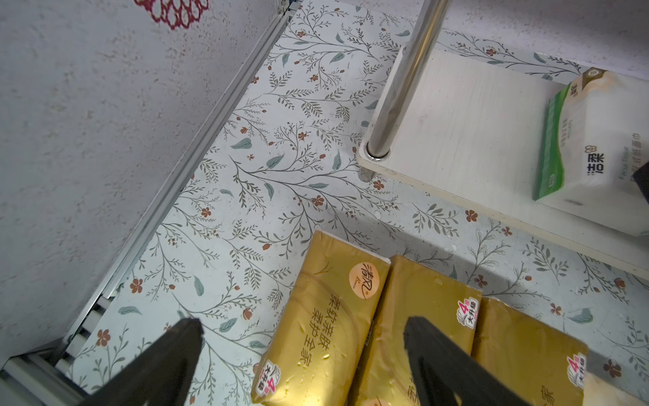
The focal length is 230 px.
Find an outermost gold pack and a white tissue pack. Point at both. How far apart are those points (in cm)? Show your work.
Outermost gold pack: pixel (309, 360), depth ≈ 19.5 cm
White tissue pack: pixel (575, 166), depth ≈ 21.3 cm
Difference across the image ≈ 29.5 cm
Depth difference = 21.3 - 19.5 = 1.8 cm
Total distance = √(difference across the image² + depth difference²) = √(29.5² + 1.8²) = 29.6 cm
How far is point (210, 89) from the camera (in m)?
0.41
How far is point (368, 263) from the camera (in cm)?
22.3
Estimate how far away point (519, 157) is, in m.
0.26
